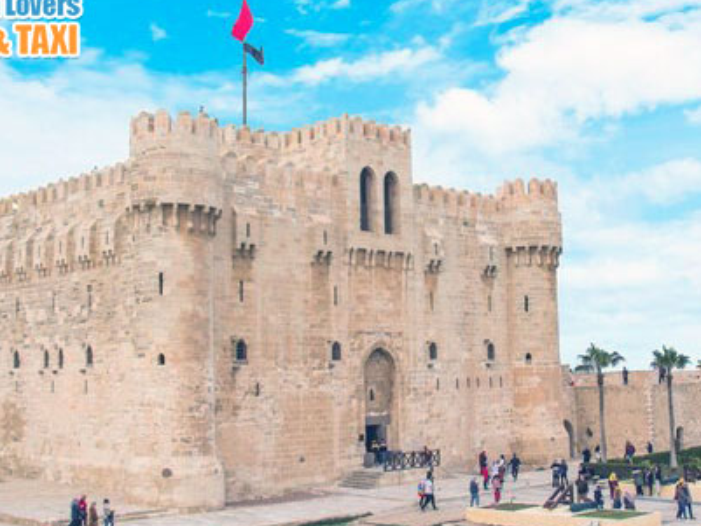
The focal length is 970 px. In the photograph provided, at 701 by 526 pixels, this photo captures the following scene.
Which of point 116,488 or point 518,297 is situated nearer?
point 116,488

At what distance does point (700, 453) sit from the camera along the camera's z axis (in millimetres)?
49608

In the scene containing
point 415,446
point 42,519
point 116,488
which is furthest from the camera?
point 415,446

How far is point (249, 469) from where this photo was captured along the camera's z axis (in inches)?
1431

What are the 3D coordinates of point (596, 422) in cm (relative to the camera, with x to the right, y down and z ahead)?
(1392, 899, 5433)

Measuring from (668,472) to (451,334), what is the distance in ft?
36.9

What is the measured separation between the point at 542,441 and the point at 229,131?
20530 millimetres

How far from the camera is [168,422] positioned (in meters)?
33.4

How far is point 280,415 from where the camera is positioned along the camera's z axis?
123 ft

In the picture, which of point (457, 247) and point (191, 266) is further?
point (457, 247)

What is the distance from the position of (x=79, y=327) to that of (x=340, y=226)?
11.2 meters

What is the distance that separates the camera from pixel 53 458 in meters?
40.5

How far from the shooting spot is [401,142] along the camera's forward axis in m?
42.9

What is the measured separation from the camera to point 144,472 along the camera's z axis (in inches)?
1311

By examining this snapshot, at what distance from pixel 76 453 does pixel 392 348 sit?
13448 millimetres

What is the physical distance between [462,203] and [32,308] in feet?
65.2

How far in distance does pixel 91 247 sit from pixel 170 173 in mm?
6954

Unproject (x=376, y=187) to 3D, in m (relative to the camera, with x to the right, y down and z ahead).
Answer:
(1.14, -3.22, 41.79)

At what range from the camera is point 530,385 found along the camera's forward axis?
153 ft

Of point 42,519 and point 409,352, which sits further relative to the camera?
point 409,352

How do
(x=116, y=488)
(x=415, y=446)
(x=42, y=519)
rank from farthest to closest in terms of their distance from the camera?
1. (x=415, y=446)
2. (x=116, y=488)
3. (x=42, y=519)

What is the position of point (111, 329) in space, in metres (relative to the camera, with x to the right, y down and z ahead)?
(-9.08, 2.53, 37.66)

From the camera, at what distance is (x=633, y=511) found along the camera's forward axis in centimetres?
2961
